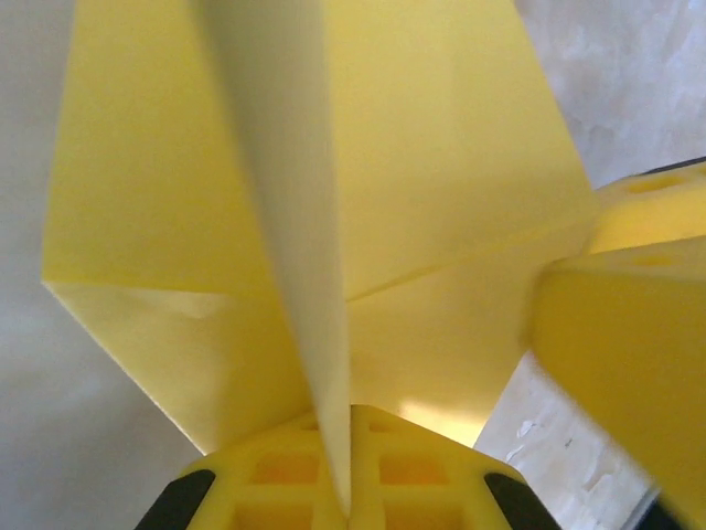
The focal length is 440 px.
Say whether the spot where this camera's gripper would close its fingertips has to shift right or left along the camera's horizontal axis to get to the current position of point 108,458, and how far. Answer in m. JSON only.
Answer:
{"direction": "left", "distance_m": 0.042}

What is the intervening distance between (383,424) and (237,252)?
0.138ft

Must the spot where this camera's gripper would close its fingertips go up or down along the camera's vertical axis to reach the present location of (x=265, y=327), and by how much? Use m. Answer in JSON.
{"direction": "up", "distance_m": 0.025}

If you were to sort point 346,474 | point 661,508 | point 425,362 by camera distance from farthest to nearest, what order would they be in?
point 661,508 → point 425,362 → point 346,474

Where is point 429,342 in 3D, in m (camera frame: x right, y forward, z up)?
(0.016, 0.082, -0.014)

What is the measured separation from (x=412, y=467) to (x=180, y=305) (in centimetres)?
4.6

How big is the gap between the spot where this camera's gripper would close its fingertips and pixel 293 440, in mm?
22

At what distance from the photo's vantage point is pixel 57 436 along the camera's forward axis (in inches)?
2.73

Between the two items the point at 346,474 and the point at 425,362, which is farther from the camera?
the point at 425,362

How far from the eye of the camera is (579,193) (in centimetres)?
8.5

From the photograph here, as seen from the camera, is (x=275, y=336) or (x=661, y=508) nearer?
(x=275, y=336)

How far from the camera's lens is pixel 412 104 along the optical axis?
0.07 metres

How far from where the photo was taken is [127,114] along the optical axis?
62 mm

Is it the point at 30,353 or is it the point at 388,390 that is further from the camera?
the point at 388,390

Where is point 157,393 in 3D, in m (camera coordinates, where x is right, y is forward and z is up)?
(-0.030, 0.069, -0.020)

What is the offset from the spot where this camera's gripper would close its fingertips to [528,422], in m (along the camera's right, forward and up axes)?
(0.068, 0.068, -0.023)

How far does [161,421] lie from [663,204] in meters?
0.10

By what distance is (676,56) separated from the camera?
171 millimetres

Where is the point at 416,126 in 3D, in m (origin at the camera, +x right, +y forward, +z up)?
(0.011, 0.070, 0.023)

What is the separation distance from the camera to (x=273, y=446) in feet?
0.24

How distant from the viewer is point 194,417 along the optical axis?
0.07 metres

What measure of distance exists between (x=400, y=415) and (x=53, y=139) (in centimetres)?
7.9

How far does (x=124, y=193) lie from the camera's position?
6.1 cm

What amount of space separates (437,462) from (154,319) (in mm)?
49

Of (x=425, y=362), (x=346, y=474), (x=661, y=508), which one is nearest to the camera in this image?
(x=346, y=474)

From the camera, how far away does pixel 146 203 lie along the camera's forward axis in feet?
0.20

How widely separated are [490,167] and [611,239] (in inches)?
1.22
